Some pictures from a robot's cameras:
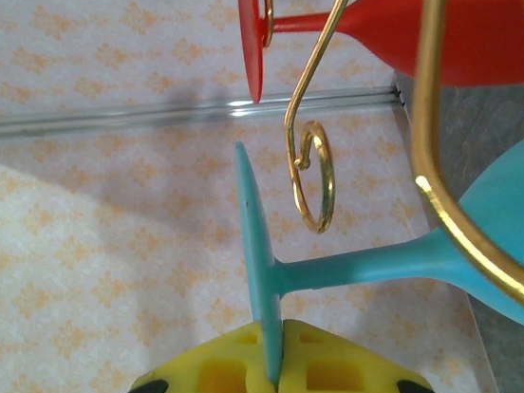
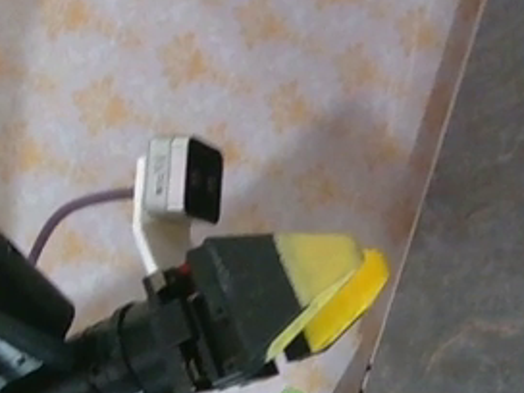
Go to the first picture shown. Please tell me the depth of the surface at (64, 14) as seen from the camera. 0.541 metres
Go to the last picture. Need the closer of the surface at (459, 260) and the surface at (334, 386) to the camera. The surface at (459, 260)
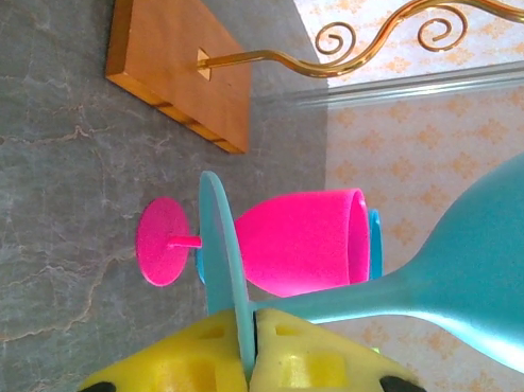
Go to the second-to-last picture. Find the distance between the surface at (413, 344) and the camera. 0.756 metres
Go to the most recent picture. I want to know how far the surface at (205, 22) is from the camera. 0.397 metres
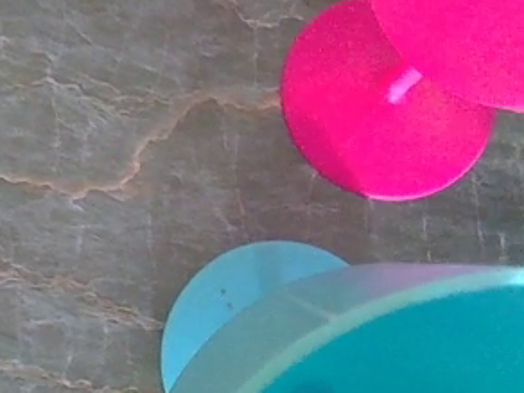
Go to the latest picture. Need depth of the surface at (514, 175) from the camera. 0.255 metres
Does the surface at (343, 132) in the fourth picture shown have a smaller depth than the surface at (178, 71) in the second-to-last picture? Yep
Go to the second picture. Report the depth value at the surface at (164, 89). 0.789 metres
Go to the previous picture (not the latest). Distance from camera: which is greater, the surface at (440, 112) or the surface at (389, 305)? The surface at (440, 112)
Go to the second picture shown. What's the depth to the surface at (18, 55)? 0.737 metres
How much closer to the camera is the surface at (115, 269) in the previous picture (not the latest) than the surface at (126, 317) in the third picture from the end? 0.082 metres
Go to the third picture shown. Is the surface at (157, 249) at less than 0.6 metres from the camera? Yep
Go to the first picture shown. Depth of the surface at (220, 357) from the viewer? 0.072 metres
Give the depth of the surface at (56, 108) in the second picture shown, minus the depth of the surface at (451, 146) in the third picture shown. -0.151 metres
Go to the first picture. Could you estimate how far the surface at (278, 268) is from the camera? 0.098 metres
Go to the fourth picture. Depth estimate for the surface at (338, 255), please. 0.242 metres
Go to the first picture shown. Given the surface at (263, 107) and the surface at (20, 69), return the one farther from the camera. The surface at (263, 107)
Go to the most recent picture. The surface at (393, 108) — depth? 0.250 metres
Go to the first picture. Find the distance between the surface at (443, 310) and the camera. 0.650 metres
